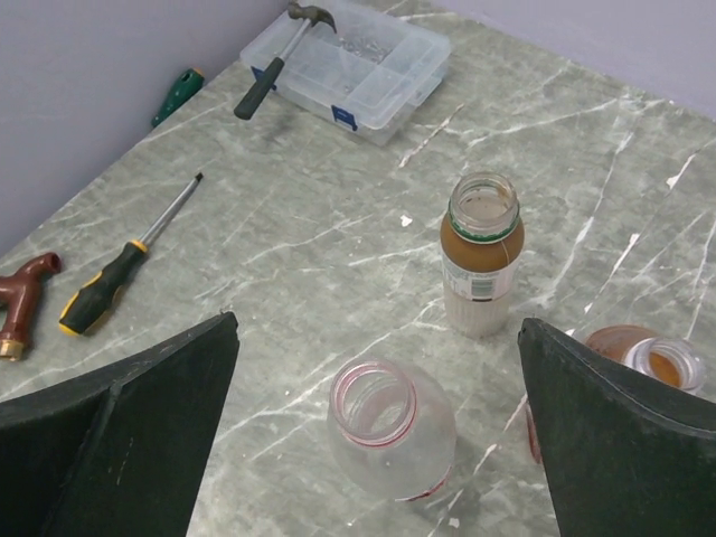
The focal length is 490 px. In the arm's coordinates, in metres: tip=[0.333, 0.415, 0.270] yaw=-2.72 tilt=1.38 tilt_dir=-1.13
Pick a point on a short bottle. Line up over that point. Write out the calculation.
Short bottle: at (482, 226)
Where the gripper would land: (437, 451)
Offset right in the image ≈ 0.042 m
Offset up in the image ≈ 0.095 m
Image right, in the arm's axes = (cos(yaw), sin(yaw)) = (cos(-2.72), sin(-2.72)) = (-0.912, -0.409)
Image up, in the arm's axes = (-sin(yaw), cos(yaw)) = (0.409, -0.912)
Move = offset right × image right + offset up × image up = 0.042 × (-0.912, -0.409) + 0.095 × (0.409, -0.912) = (0.001, -0.104) m
Target = tip + move = (0.333, 0.415) + (0.001, -0.104) = (0.334, 0.311) m
Distance to move = √(0.001² + (-0.104)²) = 0.104 m
Already lined up (within 0.02 m)? 0.104 ≥ 0.02, so no
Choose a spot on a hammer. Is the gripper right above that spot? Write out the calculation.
Hammer: at (262, 83)
Where the gripper would land: (437, 451)
Offset right in the image ≈ -0.159 m
Offset up in the image ≈ 0.350 m
Image right, in the arm's axes = (cos(yaw), sin(yaw)) = (cos(-2.72), sin(-2.72)) = (-0.912, -0.409)
Image up, in the arm's axes = (-sin(yaw), cos(yaw)) = (0.409, -0.912)
Move = offset right × image right + offset up × image up = -0.159 × (-0.912, -0.409) + 0.350 × (0.409, -0.912) = (0.288, -0.254) m
Target = tip + move = (0.333, 0.415) + (0.288, -0.254) = (0.621, 0.161) m
Distance to move = √(0.288² + (-0.254)²) = 0.384 m
Lined up (within 0.02 m)? 0.384 ≥ 0.02, so no
